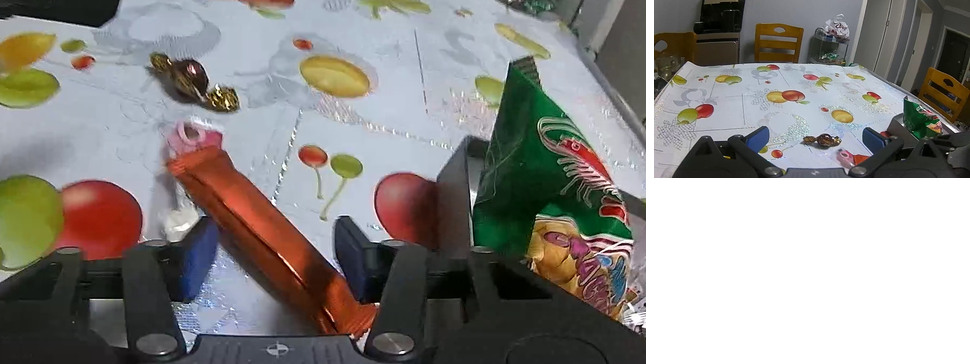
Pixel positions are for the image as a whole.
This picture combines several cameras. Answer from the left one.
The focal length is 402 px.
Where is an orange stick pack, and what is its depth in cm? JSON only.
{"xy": [263, 229], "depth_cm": 17.0}
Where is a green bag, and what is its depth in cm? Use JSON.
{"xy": [553, 169], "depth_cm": 13.0}
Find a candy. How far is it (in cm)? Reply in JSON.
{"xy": [196, 81], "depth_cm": 23.8}
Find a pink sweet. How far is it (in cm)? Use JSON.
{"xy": [193, 137], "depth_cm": 22.0}
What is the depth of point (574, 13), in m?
1.041
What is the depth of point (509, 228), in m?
0.142
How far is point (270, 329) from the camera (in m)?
0.150
